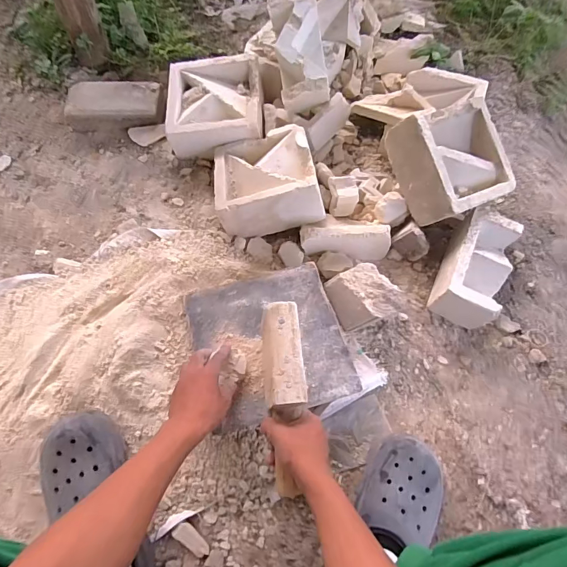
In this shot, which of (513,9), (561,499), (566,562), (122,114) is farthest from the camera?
(513,9)

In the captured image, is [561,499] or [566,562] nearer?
[566,562]

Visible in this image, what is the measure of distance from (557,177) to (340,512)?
898mm

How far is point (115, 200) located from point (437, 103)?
0.748m

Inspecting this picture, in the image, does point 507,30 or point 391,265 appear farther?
point 507,30

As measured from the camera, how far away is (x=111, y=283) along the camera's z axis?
27.07 inches

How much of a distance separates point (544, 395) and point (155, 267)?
735mm

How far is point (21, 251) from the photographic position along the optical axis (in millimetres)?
788

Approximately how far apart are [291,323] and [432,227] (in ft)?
1.609

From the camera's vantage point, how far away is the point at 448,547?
1.352 ft

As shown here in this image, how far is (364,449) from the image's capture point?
650 millimetres

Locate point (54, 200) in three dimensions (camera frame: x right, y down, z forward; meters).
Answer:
(-0.492, -0.179, 0.835)

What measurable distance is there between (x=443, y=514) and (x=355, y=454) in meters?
0.156

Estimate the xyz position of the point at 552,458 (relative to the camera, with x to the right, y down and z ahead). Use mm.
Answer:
(450, 293, 651)

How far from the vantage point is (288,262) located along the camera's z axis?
76.4 cm

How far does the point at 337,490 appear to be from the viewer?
426 millimetres

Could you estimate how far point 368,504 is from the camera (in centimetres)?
56.3

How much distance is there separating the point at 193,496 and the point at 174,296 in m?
0.320

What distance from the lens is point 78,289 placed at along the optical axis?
2.282 feet

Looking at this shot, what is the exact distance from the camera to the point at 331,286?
72.4cm

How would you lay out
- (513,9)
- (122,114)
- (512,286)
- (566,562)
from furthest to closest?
1. (513,9)
2. (122,114)
3. (512,286)
4. (566,562)

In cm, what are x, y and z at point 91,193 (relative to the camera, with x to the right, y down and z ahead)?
(-41.7, -19.5, 84.3)
